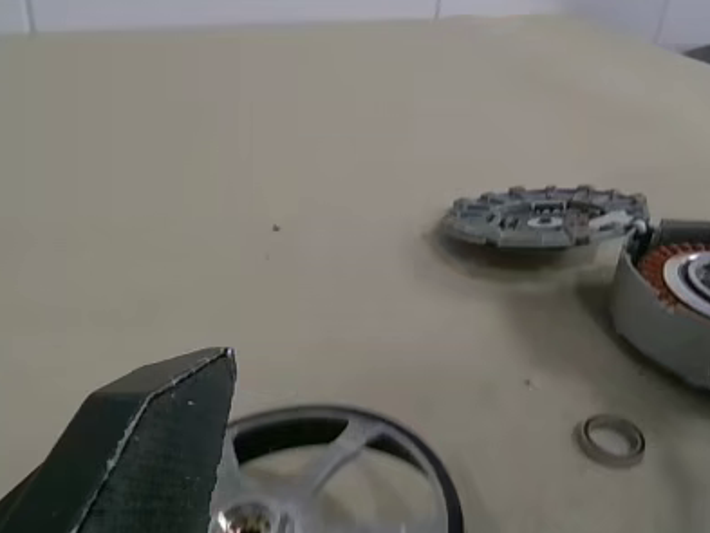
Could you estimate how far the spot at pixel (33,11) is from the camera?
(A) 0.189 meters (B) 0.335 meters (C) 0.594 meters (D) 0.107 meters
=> (C)
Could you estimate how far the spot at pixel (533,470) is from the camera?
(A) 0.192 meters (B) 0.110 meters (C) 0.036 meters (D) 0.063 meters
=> (A)
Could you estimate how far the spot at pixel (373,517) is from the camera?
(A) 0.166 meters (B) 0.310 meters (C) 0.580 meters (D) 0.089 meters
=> (A)
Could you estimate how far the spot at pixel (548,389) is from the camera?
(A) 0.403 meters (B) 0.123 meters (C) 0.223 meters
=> (C)
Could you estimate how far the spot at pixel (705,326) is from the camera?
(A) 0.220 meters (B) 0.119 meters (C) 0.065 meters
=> (A)
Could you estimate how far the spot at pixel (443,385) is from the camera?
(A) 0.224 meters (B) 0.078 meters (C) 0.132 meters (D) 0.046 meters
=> (A)
